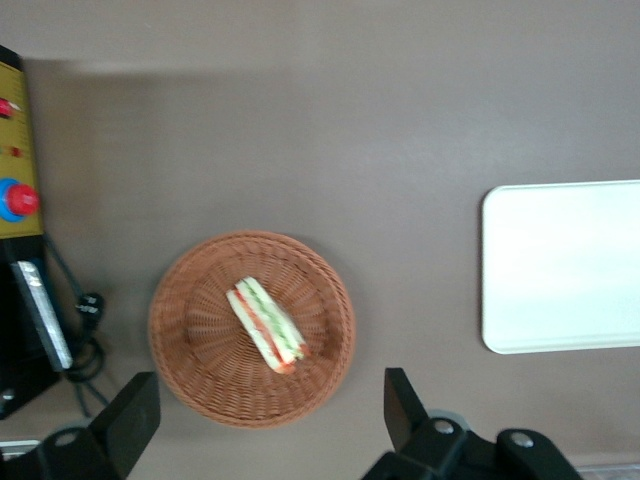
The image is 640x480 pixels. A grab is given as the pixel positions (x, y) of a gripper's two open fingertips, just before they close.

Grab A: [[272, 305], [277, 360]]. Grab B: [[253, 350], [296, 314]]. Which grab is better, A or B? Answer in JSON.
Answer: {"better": "B", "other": "finger_hits_object"}

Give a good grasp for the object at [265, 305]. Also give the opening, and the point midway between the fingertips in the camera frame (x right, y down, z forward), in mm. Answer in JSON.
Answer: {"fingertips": [[247, 337], [287, 305]], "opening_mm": 73, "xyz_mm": [-78, 108, 546]}

